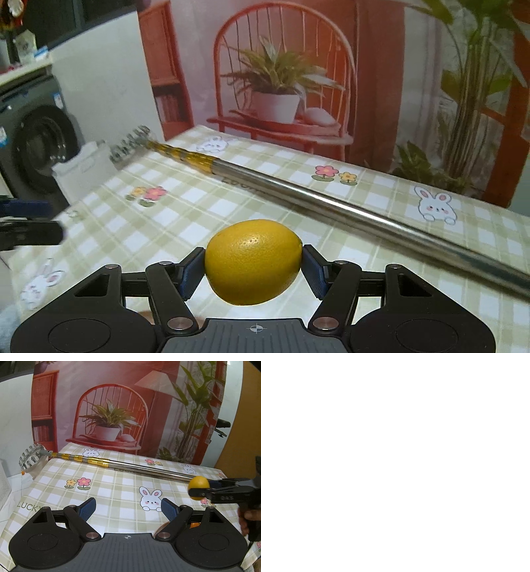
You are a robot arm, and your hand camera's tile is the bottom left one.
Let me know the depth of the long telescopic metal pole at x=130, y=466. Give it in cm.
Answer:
43.2 cm
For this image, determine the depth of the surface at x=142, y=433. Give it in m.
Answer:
0.695 m
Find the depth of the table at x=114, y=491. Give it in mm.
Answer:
349 mm
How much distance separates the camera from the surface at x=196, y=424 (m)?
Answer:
0.664 m
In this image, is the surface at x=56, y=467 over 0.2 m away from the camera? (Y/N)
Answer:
Y
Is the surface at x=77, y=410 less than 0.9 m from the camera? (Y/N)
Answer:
Y
